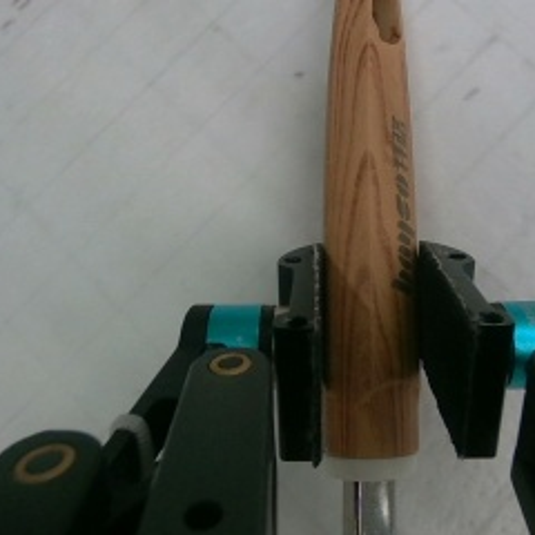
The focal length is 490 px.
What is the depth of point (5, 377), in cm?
12.7
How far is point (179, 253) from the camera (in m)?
0.126
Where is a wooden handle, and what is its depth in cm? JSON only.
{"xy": [371, 386], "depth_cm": 8.9}
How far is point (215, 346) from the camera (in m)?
0.081
